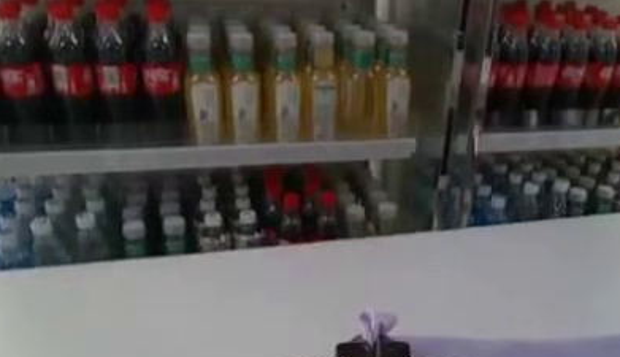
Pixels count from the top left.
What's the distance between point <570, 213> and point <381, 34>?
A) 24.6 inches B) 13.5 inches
A)
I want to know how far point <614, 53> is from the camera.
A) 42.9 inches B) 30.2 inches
A)
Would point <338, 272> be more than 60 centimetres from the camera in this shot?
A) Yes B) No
B)
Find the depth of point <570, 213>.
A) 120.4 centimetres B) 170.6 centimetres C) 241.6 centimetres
A)
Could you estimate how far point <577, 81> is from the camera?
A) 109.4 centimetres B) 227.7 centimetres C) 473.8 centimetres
A)
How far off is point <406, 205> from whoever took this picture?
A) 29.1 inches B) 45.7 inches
B)
